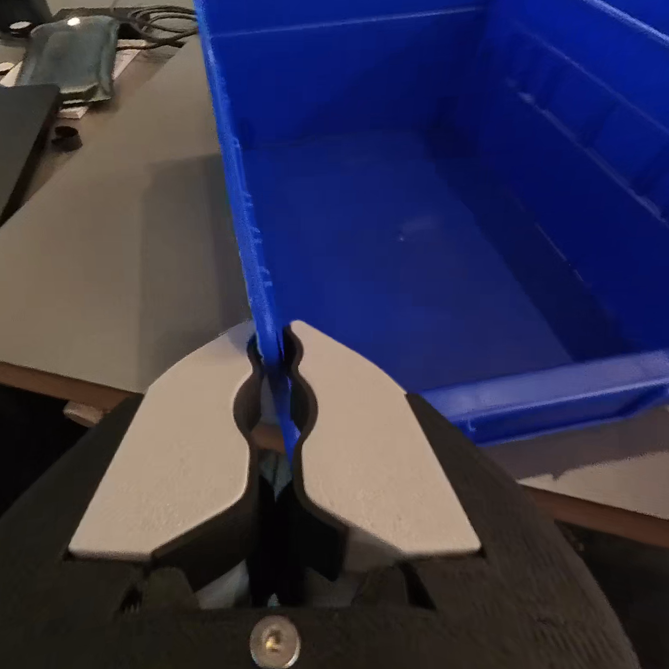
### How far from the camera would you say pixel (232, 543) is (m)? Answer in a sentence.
Pixel (232, 543) has a depth from the camera of 0.067 m.

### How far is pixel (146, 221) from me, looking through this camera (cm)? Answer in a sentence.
The z-distance from the camera to pixel (146, 221) is 28.0 cm.

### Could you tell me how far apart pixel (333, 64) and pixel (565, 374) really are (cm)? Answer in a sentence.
The vector from pixel (333, 64) to pixel (565, 374) has a length of 27.2 cm.

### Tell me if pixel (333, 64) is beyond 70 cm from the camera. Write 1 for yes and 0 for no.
0

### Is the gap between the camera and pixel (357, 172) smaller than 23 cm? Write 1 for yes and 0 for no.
0

